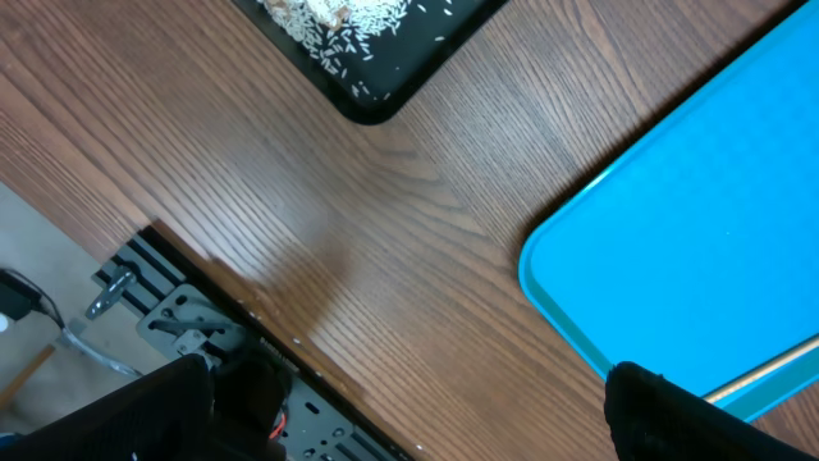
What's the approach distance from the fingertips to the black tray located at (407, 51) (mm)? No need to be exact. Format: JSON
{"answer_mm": 257}
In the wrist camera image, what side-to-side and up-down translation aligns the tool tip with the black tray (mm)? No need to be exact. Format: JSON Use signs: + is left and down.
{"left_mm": 3, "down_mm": -57}
